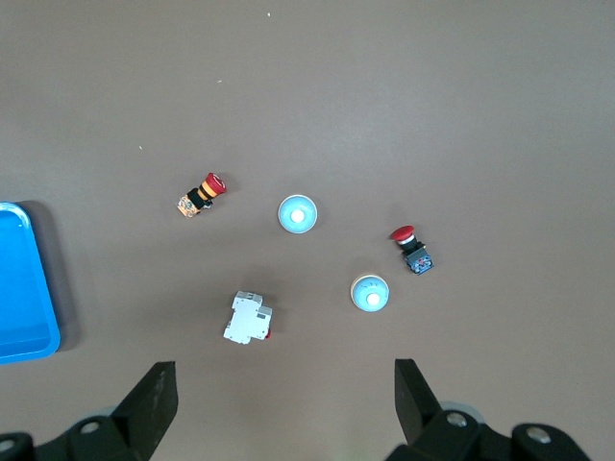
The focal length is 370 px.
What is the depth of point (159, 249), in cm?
62.5
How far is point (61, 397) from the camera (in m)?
0.660
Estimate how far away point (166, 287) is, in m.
0.635
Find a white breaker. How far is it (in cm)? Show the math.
Position in the image: (248, 324)
Edges: (243, 343), (257, 295)
Span in pixels = √((257 - 243)² + (343 - 295)²) = 50 px
Physical span ≈ 8.2 cm
Distance from the camera = focal length · physical span / span in pixels = 370 · 8.2 / 50 = 60.7 cm
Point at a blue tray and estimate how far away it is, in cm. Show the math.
Position in the image: (29, 324)
Edges: (29, 220), (29, 359)
Span in pixels = 359 - 220 = 139 px
Physical span ≈ 23.3 cm
Distance from the camera = focal length · physical span / span in pixels = 370 · 23.3 / 139 = 62.0 cm
